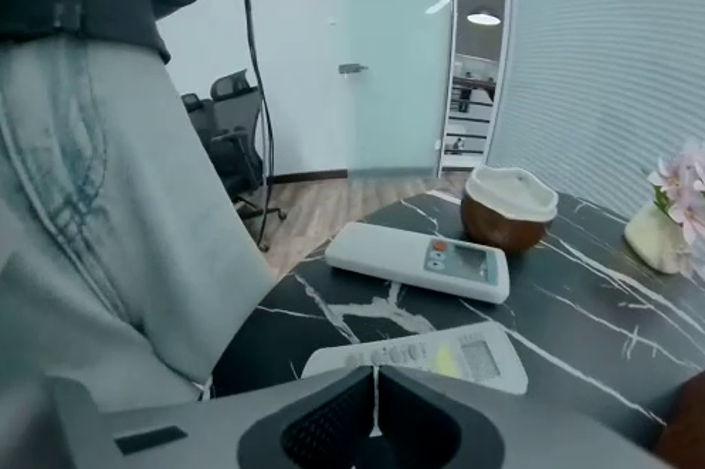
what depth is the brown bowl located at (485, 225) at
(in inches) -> 7.5 in
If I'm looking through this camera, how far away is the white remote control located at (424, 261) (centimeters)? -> 18.0 cm
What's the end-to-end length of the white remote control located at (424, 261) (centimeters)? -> 16.2 cm
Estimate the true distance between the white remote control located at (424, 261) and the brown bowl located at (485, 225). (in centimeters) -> 7.3 cm
